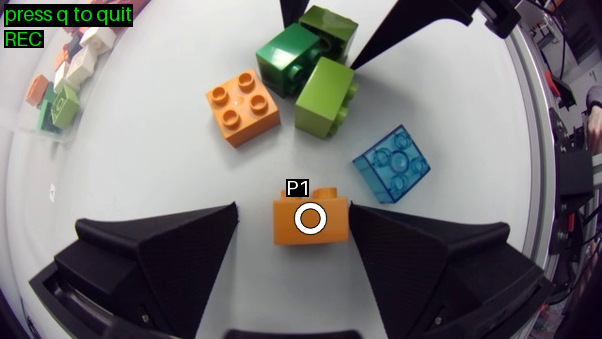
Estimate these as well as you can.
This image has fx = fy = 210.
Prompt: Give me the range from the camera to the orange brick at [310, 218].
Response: ~85 mm

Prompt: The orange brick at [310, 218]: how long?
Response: ~32 mm

